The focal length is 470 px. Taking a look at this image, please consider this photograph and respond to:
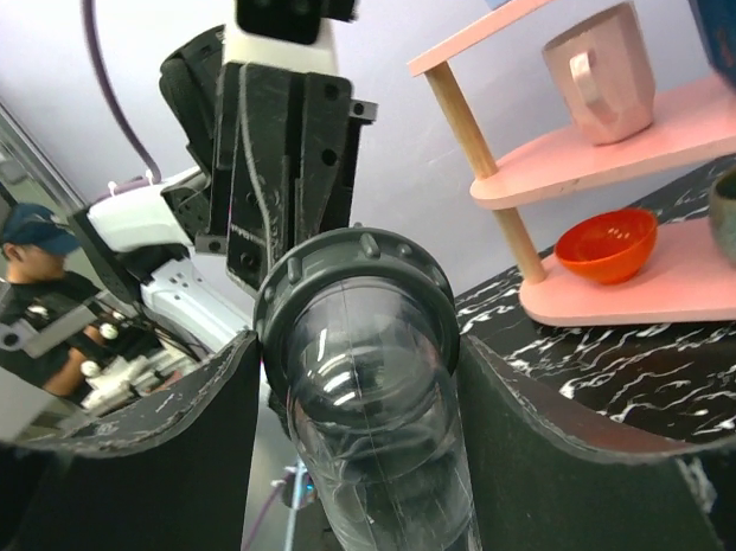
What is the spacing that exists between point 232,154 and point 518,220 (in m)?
0.46

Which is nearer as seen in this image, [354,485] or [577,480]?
[577,480]

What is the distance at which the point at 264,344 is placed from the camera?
0.13 m

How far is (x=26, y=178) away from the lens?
0.72m

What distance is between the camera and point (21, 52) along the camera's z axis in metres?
0.68

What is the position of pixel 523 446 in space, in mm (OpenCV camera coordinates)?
(30, 33, 88)

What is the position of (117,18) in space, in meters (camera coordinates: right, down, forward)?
(-0.357, -0.367, 0.660)

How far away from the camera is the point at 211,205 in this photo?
0.798ft

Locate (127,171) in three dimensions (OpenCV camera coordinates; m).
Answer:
(-0.387, -0.167, 0.743)

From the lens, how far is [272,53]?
0.23 m

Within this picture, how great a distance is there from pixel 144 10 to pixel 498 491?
2.561 ft

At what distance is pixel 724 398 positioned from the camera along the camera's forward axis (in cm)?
38.6

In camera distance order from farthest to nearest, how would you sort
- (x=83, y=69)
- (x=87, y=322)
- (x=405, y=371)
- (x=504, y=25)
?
(x=87, y=322), (x=83, y=69), (x=504, y=25), (x=405, y=371)

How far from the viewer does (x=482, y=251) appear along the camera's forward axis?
2.617 feet

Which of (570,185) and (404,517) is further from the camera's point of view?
(570,185)

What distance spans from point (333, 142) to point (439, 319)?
112mm

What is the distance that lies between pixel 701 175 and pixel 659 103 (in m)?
0.30

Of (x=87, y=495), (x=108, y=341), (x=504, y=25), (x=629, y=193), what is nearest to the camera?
(x=87, y=495)

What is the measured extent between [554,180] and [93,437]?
1.536 ft

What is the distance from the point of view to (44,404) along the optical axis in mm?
1935

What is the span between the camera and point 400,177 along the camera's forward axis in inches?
29.66

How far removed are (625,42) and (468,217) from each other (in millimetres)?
395

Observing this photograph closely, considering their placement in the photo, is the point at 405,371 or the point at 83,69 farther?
the point at 83,69
